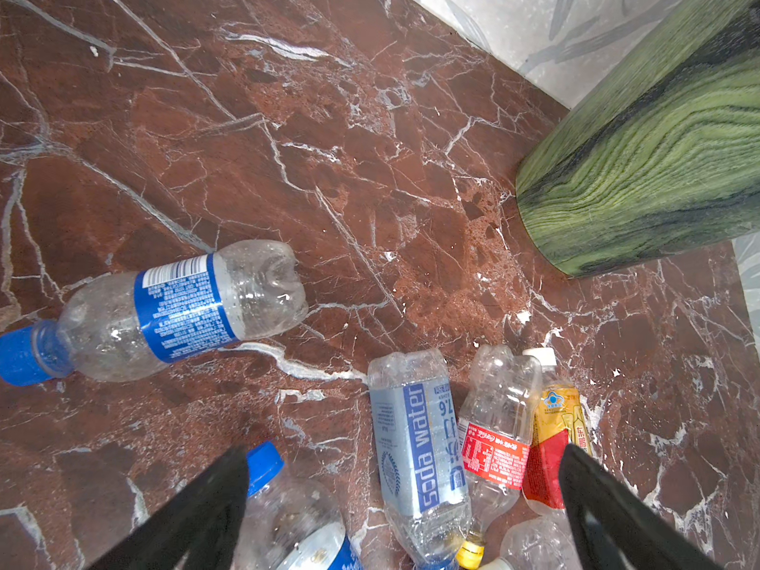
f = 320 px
Query: Starting a slow upward pan at the bottom of the picture, which would a viewer see before the other: the blue-capped bottle at pixel <137, 321> or the blue-labelled bottle at pixel <415, 428>?
Options: the blue-capped bottle | the blue-labelled bottle
Result: the blue-labelled bottle
Query: Once the image is turned upside down by a half-turn rotation, is the blue-capped bottle at pixel <137, 321> on the left or right of the blue-labelled bottle at pixel <415, 428>?
Options: left | right
Result: right
Query: If a cover slid in from the right edge of the image, would the blue-capped bottle at pixel <137, 321> be hidden before or after the blue-labelled bottle at pixel <415, 428>?
Options: before | after
Result: after
Query: If you crop this photo a little at a time from the top edge, which of the blue-capped bottle at pixel <137, 321> or the blue-labelled bottle at pixel <415, 428> gets cut off first?
Options: the blue-labelled bottle | the blue-capped bottle
Result: the blue-capped bottle
